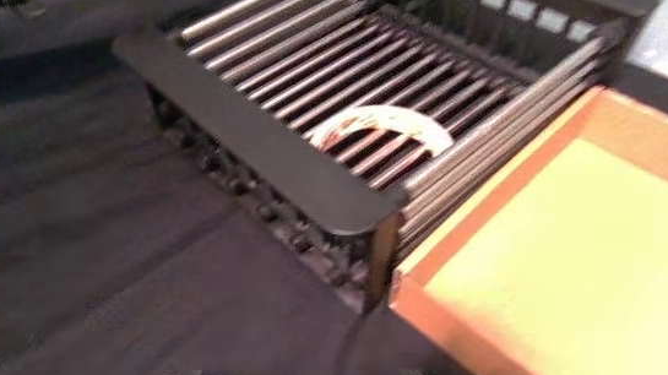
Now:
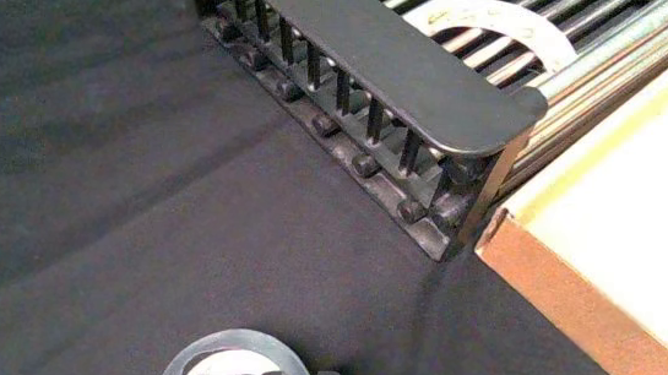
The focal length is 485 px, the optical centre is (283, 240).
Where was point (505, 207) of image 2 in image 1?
[399, 269]
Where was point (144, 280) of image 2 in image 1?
[122, 349]
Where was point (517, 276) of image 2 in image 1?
[419, 321]
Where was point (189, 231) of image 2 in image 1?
[158, 306]
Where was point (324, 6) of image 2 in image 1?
[249, 133]
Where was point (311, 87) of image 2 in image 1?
[253, 184]
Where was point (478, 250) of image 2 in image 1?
[390, 304]
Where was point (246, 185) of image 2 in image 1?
[204, 265]
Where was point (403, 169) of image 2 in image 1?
[326, 244]
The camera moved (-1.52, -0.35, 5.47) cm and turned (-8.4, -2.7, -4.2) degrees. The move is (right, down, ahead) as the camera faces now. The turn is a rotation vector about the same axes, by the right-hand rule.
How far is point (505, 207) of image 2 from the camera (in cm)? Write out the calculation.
Same point in image 1: (399, 269)
Lens distortion: small
Without the rotation = (399, 269) rotated by (8.4, 2.7, 4.2) degrees = (424, 207)
Shift in x = 424 - 505 = -81 px
Pixels from centre = 424 - 283 = 141 px
Depth = (focal length * move right - pixels from centre * move ahead) / shift = (485 * (-1.52) - 141 * 5.47) / (-81) = (-737.2 - 771.27) / (-81) = -1508.47 / (-81) = 18.6 cm
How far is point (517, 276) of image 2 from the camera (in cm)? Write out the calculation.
Same point in image 1: (419, 321)
Lens distortion: small
Without the rotation = (419, 321) rotated by (8.4, 2.7, 4.2) degrees = (438, 260)
Shift in x = 438 - 517 = -79 px
Pixels from centre = 438 - 283 = 155 px
Depth = (focal length * move right - pixels from centre * move ahead) / shift = (485 * (-1.52) - 155 * 5.47) / (-79) = (-737.2 - 847.85) / (-79) = -1585.05 / (-79) = 20.1 cm
